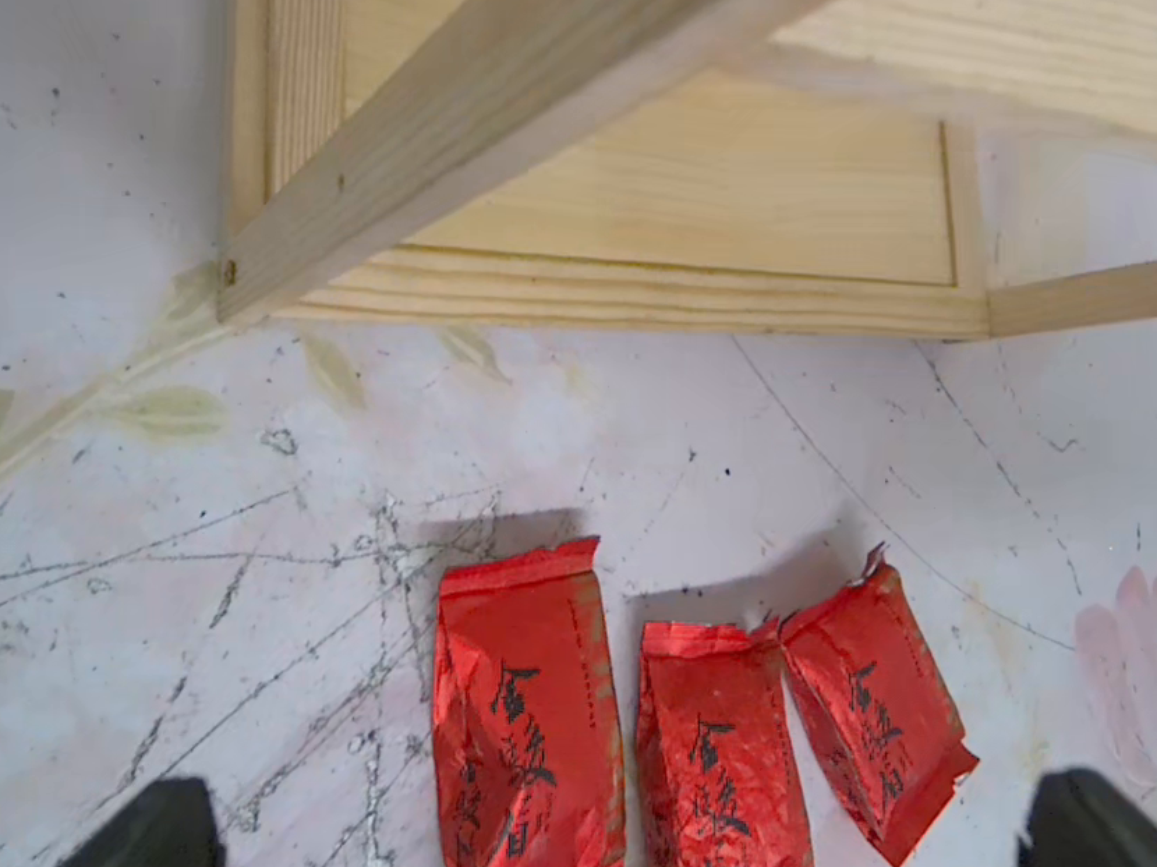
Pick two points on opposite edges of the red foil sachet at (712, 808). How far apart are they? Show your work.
True span: about 5.0 cm
Edge pixels: (648, 816), (802, 797)
Apparent span = sqrt((802 - 648)^2 + (816 - 797)^2) = 155 px
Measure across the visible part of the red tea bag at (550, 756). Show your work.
True span: about 5.4 cm
Edge pixels: (436, 769), (621, 749)
Apparent span = sqrt((621 - 436)^2 + (769 - 749)^2) = 186 px
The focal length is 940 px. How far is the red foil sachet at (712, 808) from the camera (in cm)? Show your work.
Depth = focal length * true span / apparent span = 940 * 5.0 / 155 = 30.3 cm
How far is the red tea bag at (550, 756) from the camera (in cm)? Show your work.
Depth = focal length * true span / apparent span = 940 * 5.4 / 186 = 27.3 cm
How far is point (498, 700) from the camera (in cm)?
26.2
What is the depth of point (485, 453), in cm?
29.2
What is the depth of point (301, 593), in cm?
25.7
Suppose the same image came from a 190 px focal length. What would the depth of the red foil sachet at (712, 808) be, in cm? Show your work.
Depth = focal length * true span / apparent span = 190 * 5.0 / 155 = 6.1 cm
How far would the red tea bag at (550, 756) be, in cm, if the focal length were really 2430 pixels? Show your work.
Depth = focal length * true span / apparent span = 2430 * 5.4 / 186 = 70.5 cm
